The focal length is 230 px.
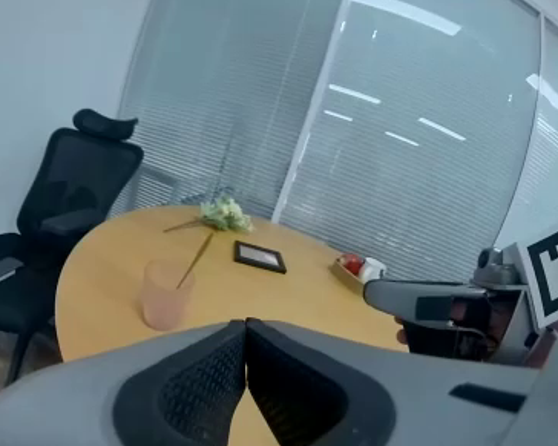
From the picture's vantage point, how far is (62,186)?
0.741 m

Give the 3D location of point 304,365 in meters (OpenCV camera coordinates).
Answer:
(0.009, 0.047, 0.071)

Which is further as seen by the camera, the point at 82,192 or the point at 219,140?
the point at 219,140

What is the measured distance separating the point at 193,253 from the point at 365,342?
18.22 inches

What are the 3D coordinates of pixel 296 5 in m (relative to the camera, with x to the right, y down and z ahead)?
(0.127, -1.016, 0.842)

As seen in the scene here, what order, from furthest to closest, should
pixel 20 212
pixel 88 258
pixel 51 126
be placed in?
pixel 51 126 > pixel 20 212 > pixel 88 258

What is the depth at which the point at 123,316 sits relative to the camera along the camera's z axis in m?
0.306

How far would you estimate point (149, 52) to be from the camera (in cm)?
95.9

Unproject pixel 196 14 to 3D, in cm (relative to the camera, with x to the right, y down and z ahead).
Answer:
(-38.5, -109.2, 88.6)

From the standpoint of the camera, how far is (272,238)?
2.878 ft

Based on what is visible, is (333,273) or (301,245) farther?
(301,245)

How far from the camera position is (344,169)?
39.57 inches

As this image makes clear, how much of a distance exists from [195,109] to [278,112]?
42.0 cm

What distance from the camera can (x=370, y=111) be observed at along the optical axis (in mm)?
931

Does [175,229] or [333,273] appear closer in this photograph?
[175,229]

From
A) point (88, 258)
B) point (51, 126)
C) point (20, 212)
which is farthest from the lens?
point (51, 126)

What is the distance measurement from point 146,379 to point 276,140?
1.057 m

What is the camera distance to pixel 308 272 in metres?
0.723

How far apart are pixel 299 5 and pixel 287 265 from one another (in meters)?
1.158

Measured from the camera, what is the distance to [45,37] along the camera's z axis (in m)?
0.552

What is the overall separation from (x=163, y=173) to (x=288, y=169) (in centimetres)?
68.0

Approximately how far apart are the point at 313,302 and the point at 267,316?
0.509 ft

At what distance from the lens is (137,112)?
3.472 feet
